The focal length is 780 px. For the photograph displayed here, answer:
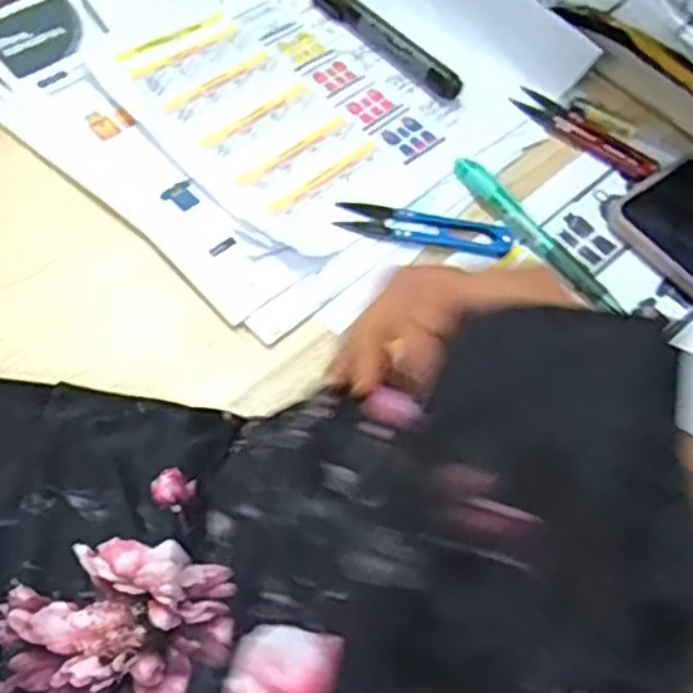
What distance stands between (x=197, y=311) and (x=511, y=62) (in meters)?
0.28

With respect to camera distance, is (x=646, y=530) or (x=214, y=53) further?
(x=214, y=53)

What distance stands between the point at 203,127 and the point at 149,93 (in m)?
0.04

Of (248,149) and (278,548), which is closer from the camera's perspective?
(278,548)

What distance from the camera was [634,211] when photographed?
53.8 cm

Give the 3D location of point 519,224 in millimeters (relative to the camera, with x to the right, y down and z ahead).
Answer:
(101, -71, 463)

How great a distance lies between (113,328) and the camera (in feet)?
1.34

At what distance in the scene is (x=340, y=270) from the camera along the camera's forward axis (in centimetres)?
44.2

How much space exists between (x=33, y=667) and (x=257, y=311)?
0.673 feet

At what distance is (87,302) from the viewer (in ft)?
1.36

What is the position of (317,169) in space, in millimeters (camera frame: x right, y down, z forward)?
(-18, -107, 475)

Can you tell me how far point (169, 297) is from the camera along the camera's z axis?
42.1 centimetres

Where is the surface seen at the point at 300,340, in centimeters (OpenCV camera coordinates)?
(-2.5, -0.3, 41.6)

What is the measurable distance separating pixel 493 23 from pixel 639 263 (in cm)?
19.0

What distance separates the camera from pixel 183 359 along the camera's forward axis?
1.328 ft

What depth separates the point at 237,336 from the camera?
415 millimetres

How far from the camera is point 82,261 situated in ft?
1.40

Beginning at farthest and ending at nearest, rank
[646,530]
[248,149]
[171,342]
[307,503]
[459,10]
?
[459,10]
[248,149]
[171,342]
[307,503]
[646,530]

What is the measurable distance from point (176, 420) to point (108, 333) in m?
0.08

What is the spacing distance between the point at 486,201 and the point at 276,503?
0.815ft

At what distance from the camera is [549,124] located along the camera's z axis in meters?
0.52

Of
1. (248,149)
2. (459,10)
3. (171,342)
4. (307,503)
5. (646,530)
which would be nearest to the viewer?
(646,530)
